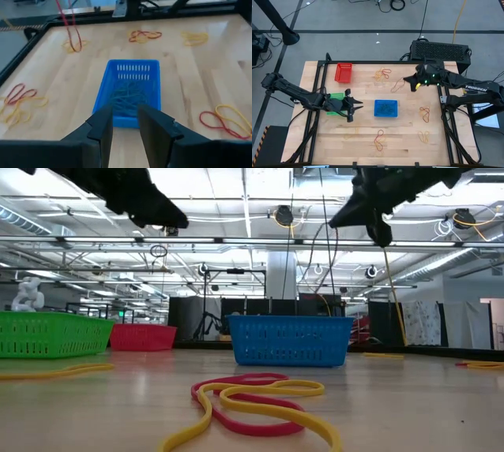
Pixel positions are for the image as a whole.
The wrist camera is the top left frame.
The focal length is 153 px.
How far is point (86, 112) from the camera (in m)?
0.334
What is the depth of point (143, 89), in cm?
34.4
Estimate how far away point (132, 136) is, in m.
0.283
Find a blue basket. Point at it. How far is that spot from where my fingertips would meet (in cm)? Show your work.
Where the fingertips would meet: pixel (125, 111), depth ≈ 11.0 cm
Blue basket: pixel (132, 90), depth ≈ 34.8 cm
Ahead = object depth - fingertip depth = 34.8 - 11.0 = 23.8 cm
Right of the fingertips ≈ 3.8 cm
Down from the fingertips ≈ -0.7 cm
Distance = √(ahead² + right² + down²) = √(23.8² + 3.8² + (-0.7)²) = 24.1 cm
